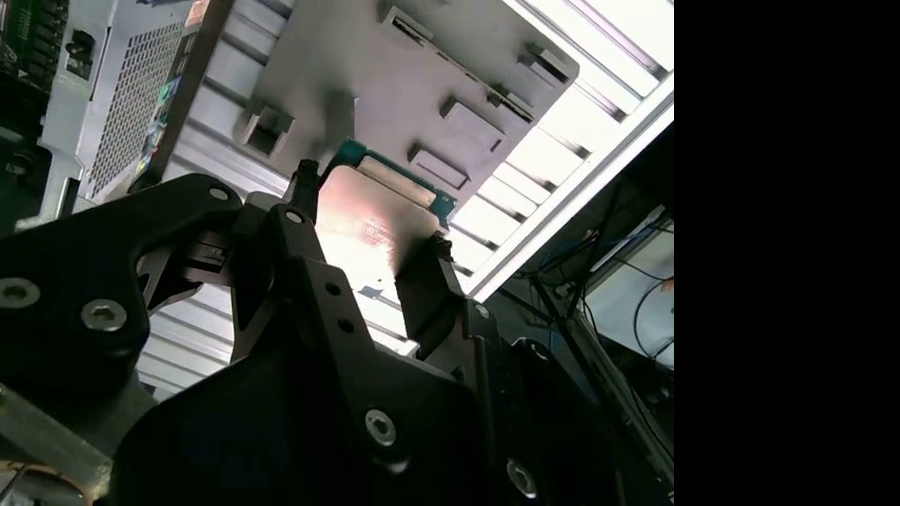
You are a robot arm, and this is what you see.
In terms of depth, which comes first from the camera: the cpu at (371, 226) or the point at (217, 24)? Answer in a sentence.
Of the cpu at (371, 226) and the point at (217, 24), nearest the camera position is the cpu at (371, 226).
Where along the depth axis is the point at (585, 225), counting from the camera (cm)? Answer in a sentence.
The camera sees the point at (585, 225) at a depth of 138.2 centimeters.
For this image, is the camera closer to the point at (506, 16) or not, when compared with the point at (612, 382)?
yes
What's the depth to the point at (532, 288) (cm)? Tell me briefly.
The depth at the point at (532, 288) is 137.0 centimeters.
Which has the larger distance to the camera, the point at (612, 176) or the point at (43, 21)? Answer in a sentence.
Between the point at (612, 176) and the point at (43, 21), the one lying at greater depth is the point at (612, 176).
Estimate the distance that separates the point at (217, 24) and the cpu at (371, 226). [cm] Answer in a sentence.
The distance separating the point at (217, 24) and the cpu at (371, 226) is roughly 25.2 centimeters.
